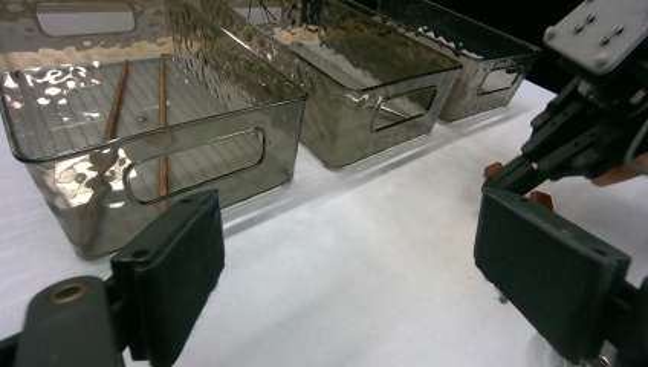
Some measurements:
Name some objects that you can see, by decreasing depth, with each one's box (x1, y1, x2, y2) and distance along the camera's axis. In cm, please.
1. transparent gray plastic bin: [377, 0, 541, 122]; 35.6 cm
2. transparent gray plastic bin: [0, 0, 306, 258]; 29.2 cm
3. brown wooden chopstick: [102, 60, 128, 141]; 27.1 cm
4. transparent gray plastic bin: [200, 0, 462, 168]; 24.7 cm
5. brown wooden chopstick: [159, 55, 170, 196]; 23.5 cm

